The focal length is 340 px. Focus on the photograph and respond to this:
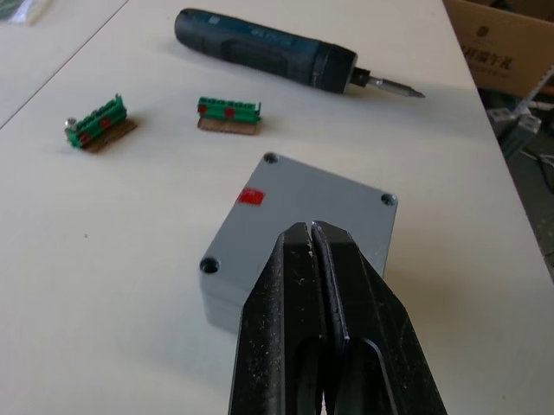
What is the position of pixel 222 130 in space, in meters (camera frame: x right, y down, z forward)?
(-0.042, -0.058, 0.260)

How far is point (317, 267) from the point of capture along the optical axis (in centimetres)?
7.1

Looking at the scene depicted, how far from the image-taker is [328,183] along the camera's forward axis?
6.67 inches

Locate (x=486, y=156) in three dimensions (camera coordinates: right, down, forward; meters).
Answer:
(0.174, -0.041, 0.281)

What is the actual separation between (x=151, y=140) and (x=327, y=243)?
0.206 m

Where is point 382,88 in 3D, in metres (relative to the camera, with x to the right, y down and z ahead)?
(0.094, -0.106, 0.304)

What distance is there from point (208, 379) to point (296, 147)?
0.551 feet

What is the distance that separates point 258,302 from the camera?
6.5cm

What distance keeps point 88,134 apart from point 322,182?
0.166 m

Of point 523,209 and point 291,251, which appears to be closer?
point 291,251

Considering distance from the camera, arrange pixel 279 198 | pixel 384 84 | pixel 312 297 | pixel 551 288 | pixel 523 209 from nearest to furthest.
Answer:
pixel 312 297 → pixel 279 198 → pixel 551 288 → pixel 523 209 → pixel 384 84

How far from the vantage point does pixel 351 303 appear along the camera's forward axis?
0.062 metres

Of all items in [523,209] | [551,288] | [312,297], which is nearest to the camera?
[312,297]

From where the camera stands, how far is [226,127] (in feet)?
0.858

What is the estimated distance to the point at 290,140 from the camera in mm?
263

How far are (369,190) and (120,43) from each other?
27.8cm

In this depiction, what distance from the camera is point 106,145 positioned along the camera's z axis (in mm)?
238

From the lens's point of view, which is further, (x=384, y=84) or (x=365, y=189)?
(x=384, y=84)

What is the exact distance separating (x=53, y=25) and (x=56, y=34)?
16 millimetres

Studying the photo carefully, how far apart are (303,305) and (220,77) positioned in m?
0.284

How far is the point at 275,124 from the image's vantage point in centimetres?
27.4

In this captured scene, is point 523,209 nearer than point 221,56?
Yes

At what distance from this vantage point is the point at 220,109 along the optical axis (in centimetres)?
25.9
